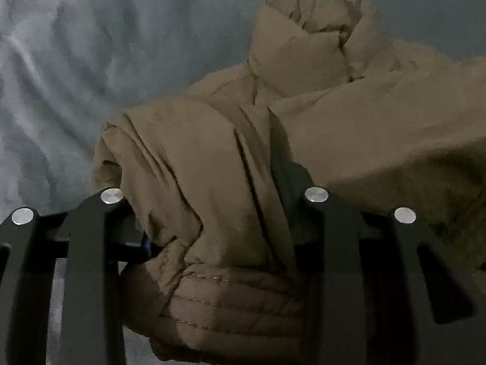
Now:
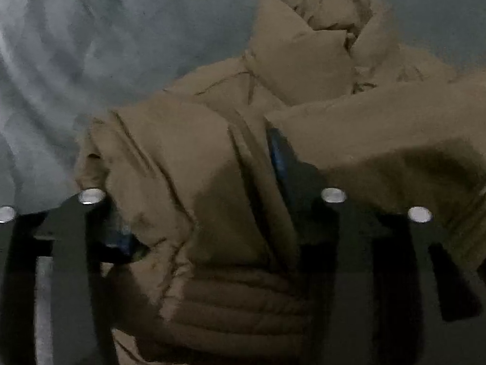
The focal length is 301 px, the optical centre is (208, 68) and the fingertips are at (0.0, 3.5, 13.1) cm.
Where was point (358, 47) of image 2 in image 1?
[350, 45]
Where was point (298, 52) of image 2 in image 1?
[293, 54]
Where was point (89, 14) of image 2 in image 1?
[108, 36]
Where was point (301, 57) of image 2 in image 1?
[296, 58]
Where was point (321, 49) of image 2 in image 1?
[314, 49]
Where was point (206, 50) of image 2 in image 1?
[214, 60]
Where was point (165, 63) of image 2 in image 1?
[178, 74]
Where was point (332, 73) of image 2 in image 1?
[326, 70]
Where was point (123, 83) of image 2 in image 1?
[142, 94]
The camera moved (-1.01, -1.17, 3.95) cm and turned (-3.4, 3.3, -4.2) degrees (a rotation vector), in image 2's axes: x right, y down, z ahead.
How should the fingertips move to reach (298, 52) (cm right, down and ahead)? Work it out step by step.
Same point in image 1: (293, 54)
Lens distortion: small
With the camera's turn undone = (293, 54) rotated by (3.4, -3.3, 4.2) degrees = (276, 42)
Shift in x = 276 - 298 = -22 px
Pixels from centre = 276 - 208 = 68 px
Depth = (focal length × move right - pixels from centre × move ahead) / shift = (301 × (-1.01) - 68 × 3.95) / (-22) = (-304.01 - 268.6) / (-22) = -572.61 / (-22) = 26.0 cm
Right of the camera ≈ 8.1 cm
Down from the camera ≈ -1.4 cm
Offset = (right, down, depth) - fingertips = (8.1, -1.4, 26.0) - (0.0, 3.5, 13.1) = (8.1, -4.9, 12.9) cm
If I closed now, would that point be between the fingertips? no
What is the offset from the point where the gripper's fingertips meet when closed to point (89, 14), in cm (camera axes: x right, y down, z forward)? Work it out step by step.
Same point in image 1: (108, 36)
Lens distortion: small
With the camera's turn undone = (108, 36) rotated by (3.4, -3.3, 4.2) degrees = (91, 9)
Shift in y = 9 - 14 = -5 px, too small to triangulate
Estimated depth ≈ 31.7 cm
Right of the camera ≈ -13.4 cm
Down from the camera ≈ -6.0 cm
Offset = (right, down, depth) - fingertips = (-13.4, -6.0, 31.7) - (0.0, 3.5, 13.1) = (-13.4, -9.5, 18.6) cm
If I closed now, would that point be between the fingertips? no
